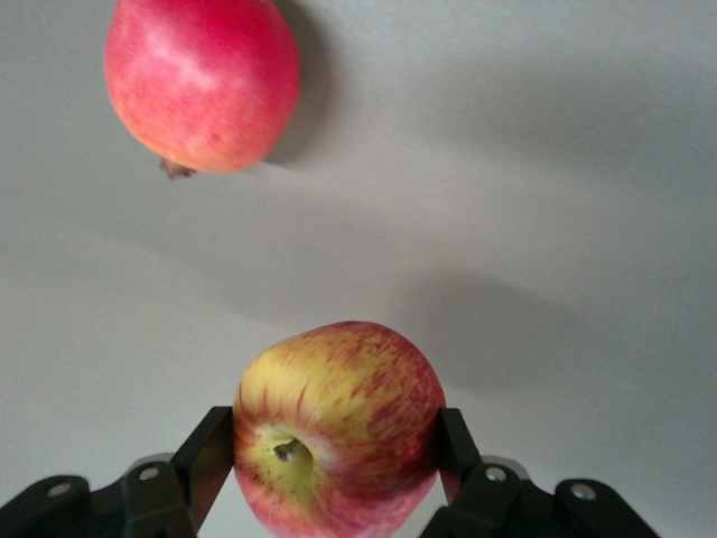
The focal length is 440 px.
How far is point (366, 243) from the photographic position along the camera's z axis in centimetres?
23.8

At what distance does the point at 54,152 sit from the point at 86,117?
0.131ft

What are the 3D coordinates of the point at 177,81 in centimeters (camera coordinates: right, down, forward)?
(-6.5, -6.8, 15.3)

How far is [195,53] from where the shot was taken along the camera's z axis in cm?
14.9

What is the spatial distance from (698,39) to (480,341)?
0.162 meters

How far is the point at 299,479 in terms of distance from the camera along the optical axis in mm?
136

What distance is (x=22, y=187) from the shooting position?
11.41 inches

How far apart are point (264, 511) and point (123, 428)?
1.016 ft

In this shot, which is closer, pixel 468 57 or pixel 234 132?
pixel 234 132

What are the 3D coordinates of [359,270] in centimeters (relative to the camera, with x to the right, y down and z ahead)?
(-0.2, -0.2, 24.6)

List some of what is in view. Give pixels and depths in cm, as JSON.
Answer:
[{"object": "red-yellow apple", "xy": [336, 443], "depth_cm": 12.6}]

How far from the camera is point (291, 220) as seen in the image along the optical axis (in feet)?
0.801

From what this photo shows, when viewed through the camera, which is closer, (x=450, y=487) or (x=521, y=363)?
(x=450, y=487)

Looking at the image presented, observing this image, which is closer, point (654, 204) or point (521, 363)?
point (654, 204)

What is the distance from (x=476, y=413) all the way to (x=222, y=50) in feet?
0.770

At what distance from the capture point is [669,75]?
169 millimetres

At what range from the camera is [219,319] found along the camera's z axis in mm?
293

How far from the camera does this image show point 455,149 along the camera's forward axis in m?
0.205
